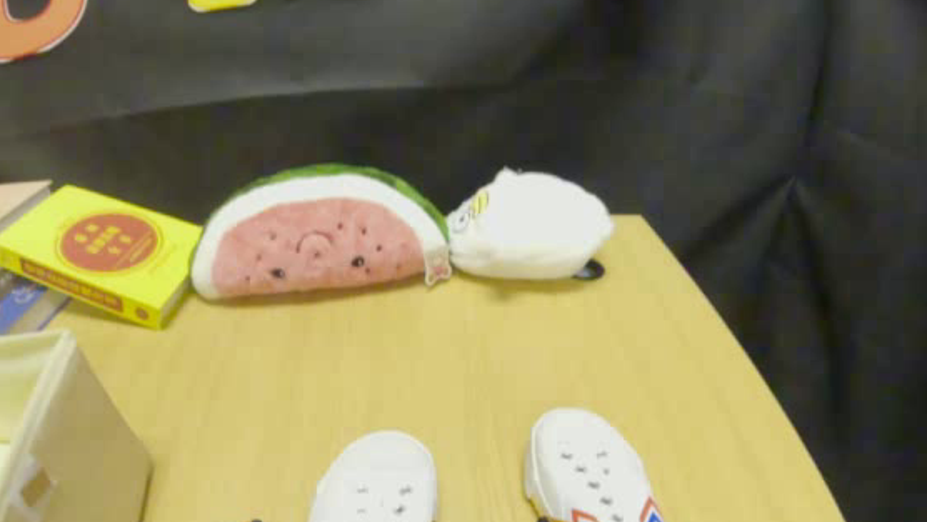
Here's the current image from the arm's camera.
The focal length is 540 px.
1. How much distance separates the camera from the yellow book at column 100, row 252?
roughly 59.1 cm
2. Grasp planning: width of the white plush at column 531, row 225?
roughly 20.0 cm
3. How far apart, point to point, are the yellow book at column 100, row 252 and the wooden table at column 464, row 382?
roughly 47.3 cm
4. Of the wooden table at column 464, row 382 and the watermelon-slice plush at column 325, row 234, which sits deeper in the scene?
the watermelon-slice plush
